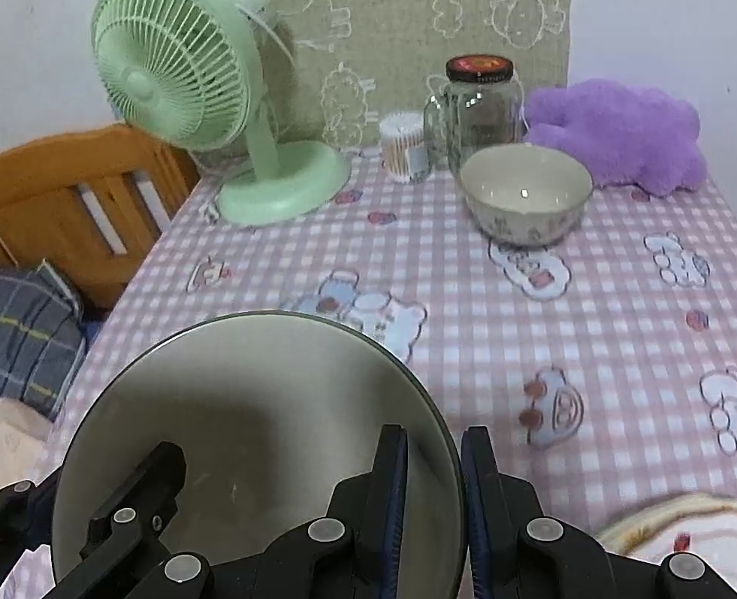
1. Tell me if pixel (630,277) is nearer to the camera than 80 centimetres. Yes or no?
Yes.
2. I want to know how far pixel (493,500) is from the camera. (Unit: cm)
I'd say 8.2 centimetres.
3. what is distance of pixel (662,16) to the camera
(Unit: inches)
15.4 inches from the camera.
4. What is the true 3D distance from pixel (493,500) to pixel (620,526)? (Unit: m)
Roughly 0.195 metres in a straight line.
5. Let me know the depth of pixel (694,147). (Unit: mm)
Looks like 423 millimetres.
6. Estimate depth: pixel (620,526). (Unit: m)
About 0.210 metres.
